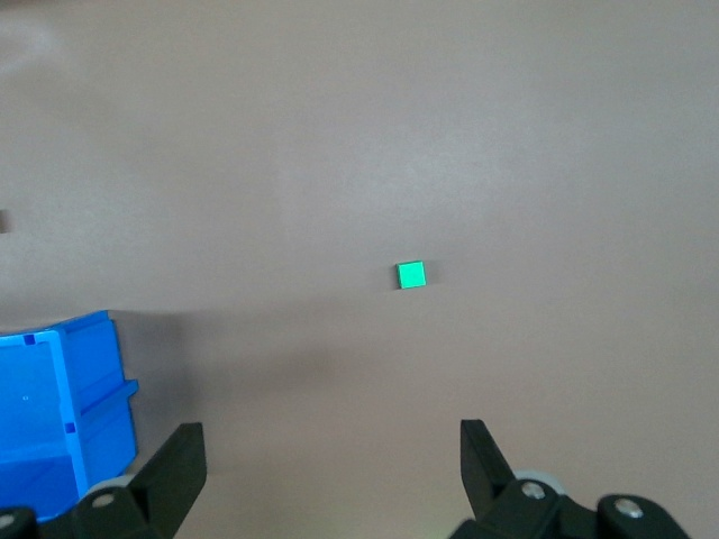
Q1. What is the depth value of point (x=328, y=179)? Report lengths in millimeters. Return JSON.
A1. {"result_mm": 649}

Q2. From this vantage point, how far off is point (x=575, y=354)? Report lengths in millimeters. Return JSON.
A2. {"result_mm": 674}

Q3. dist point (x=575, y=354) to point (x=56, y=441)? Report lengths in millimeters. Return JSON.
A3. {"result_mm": 826}

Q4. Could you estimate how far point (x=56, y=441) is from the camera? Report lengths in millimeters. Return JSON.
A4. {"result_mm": 678}

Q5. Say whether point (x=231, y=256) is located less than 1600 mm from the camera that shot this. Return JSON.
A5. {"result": true}

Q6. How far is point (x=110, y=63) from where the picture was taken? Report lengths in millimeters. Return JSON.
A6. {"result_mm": 631}

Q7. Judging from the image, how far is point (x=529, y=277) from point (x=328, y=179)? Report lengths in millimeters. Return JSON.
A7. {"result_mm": 340}

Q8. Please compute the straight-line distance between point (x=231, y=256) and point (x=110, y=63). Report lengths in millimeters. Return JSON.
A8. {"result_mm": 332}

